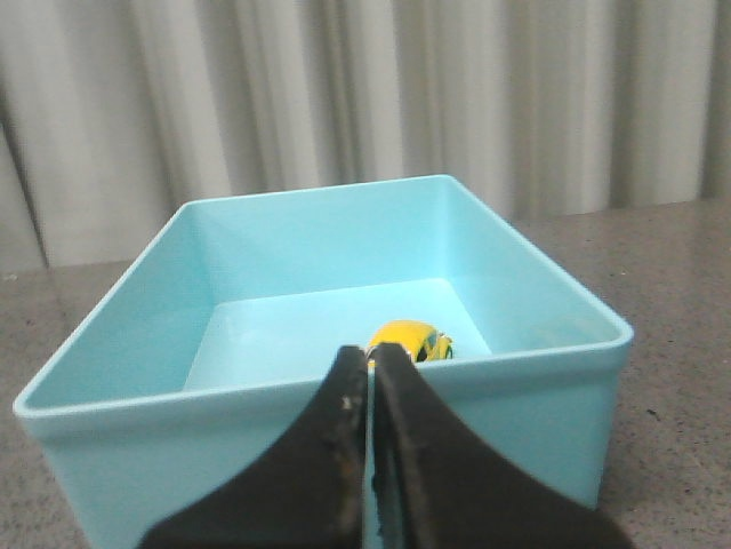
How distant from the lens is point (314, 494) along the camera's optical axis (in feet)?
0.198

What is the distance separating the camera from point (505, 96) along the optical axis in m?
0.657

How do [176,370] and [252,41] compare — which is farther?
[252,41]

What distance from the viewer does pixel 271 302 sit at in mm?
519

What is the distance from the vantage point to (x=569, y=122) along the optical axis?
27.17 inches

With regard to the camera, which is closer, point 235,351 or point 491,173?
point 235,351

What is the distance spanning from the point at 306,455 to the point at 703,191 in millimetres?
786

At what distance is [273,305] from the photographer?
513mm

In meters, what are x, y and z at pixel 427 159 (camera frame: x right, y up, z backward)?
(0.076, 0.114, -0.698)

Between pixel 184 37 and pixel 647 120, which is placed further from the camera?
pixel 647 120

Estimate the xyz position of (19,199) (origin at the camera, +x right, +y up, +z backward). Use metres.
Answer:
(-0.391, 0.059, -0.642)

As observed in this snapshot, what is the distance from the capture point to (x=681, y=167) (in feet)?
2.313

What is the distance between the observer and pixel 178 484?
0.229 meters

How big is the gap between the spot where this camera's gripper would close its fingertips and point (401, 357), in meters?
0.019

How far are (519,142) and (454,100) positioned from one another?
9.4cm

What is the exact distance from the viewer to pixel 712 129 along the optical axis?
689 millimetres

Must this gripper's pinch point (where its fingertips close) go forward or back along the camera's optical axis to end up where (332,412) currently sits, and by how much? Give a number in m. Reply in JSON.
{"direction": "back", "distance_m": 0.033}

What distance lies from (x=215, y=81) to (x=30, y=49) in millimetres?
188

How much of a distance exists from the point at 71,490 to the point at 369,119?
52.3 cm

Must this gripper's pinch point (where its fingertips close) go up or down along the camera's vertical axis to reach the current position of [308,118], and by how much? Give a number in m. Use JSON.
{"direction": "up", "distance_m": 0.186}

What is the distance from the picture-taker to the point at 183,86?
2.059ft

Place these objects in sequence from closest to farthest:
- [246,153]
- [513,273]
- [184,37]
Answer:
[513,273] < [184,37] < [246,153]

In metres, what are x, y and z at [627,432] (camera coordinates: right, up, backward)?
(0.151, -0.104, -0.328)

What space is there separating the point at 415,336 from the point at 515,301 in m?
0.067

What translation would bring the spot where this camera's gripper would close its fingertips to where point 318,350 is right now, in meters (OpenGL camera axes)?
(-0.037, -0.043, -0.316)

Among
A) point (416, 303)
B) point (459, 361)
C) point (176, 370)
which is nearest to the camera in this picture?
point (459, 361)

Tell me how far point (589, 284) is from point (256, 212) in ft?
1.024
